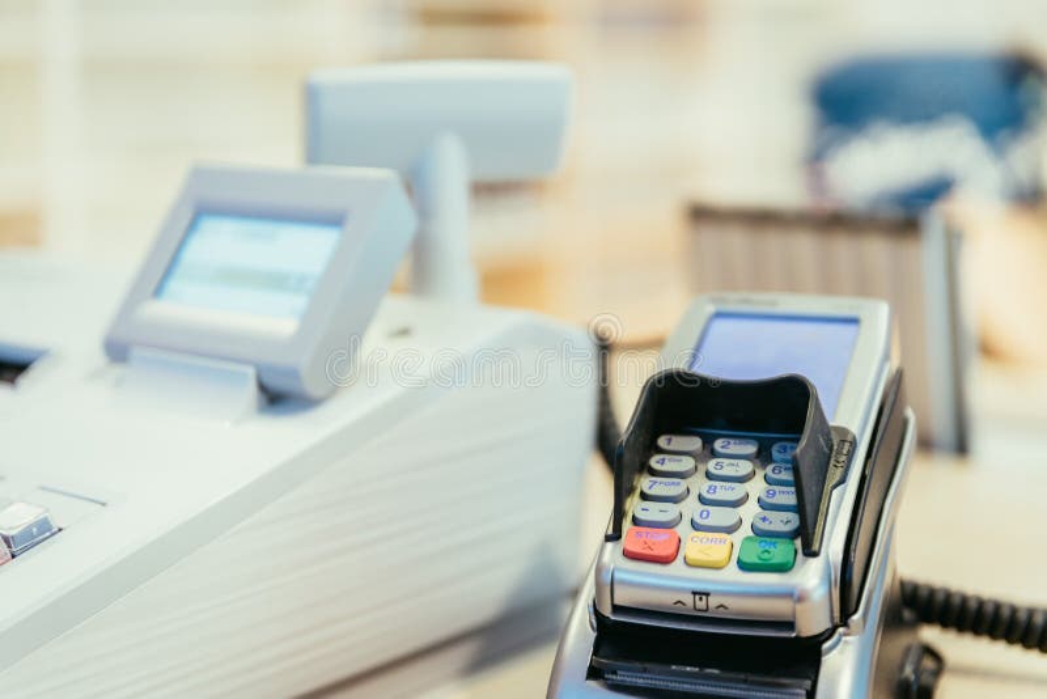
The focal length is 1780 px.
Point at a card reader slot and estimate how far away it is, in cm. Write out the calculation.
Position in the image: (872, 492)
Opposite edges: (846, 618), (901, 369)
Span in pixels = √((901 − 846)² + (618 − 369)²) = 255 px
True span ≈ 10.2 cm
Depth = focal length × true span / span in pixels = 1780 × 10.2 / 255 = 71.2 cm
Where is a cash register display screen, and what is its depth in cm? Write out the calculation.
Position in the image: (249, 265)
Opposite edges: (165, 274), (333, 253)
Span in pixels = √((333 − 165)² + (274 − 253)²) = 169 px
True span ≈ 8.0 cm
Depth = focal length × true span / span in pixels = 1780 × 8.0 / 169 = 84.3 cm
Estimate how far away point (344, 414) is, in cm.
77.5
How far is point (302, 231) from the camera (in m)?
0.831
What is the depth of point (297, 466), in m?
0.751
